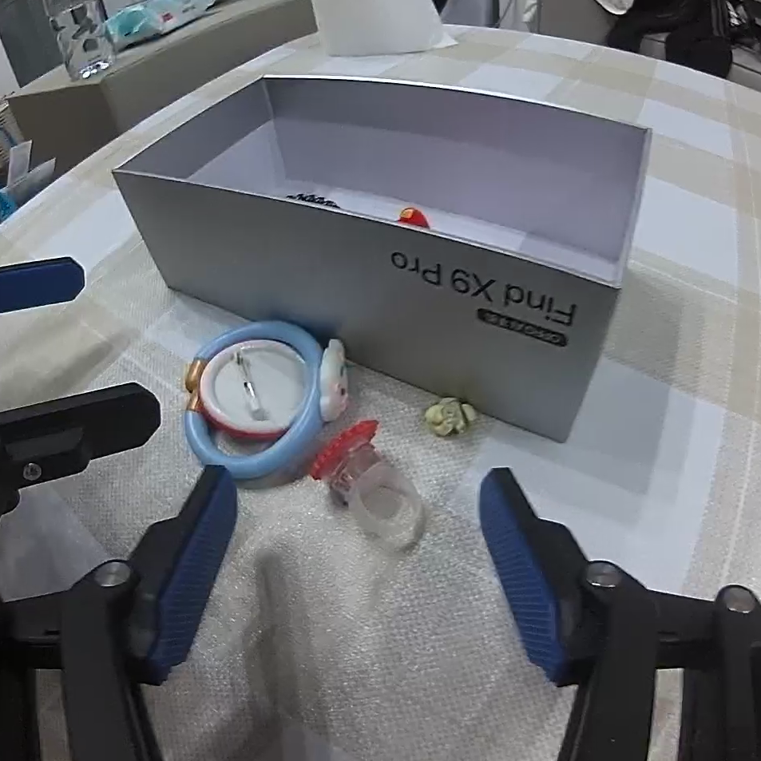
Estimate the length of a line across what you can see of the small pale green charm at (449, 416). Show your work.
Actual size ≈ 1.5 cm
Opposite edges: (429, 430), (470, 404)
Apparent size = √((470 - 429)² + (430 - 404)²) = 49 px
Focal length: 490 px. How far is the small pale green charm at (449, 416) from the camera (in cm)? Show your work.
Depth = focal length × actual size / apparent size = 490 × 1.5 / 49 = 15.0 cm
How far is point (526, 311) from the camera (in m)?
0.112
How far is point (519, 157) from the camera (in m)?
0.182
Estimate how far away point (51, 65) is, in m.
1.647
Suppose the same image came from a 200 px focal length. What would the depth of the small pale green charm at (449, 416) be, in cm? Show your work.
Depth = focal length × actual size / apparent size = 200 × 1.5 / 49 = 6.1 cm
